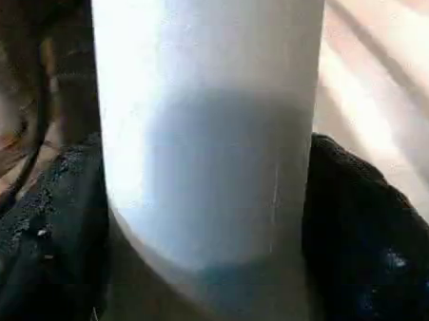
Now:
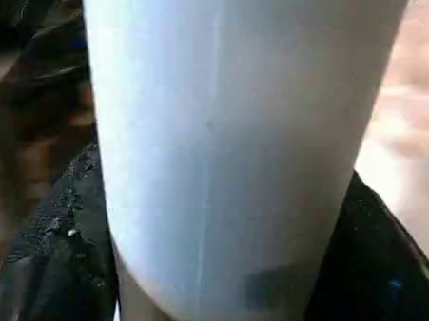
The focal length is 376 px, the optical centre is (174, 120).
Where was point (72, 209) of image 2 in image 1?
on the gripper
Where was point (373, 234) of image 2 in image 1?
on the gripper
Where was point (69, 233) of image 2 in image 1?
on the gripper
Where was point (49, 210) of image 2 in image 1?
on the gripper
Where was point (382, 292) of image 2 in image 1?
on the gripper
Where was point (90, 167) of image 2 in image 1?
on the gripper
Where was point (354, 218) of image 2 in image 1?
on the gripper
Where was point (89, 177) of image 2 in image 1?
on the gripper
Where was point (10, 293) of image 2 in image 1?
on the gripper
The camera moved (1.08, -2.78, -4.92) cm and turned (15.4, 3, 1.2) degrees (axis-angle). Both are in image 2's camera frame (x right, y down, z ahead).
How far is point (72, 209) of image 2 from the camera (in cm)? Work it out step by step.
Match in image 1: it moves with the camera, so can't triangulate
Estimated depth ≈ 7.1 cm
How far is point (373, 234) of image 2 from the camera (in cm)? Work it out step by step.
Match in image 1: it moves with the camera, so can't triangulate
Estimated depth ≈ 6.7 cm
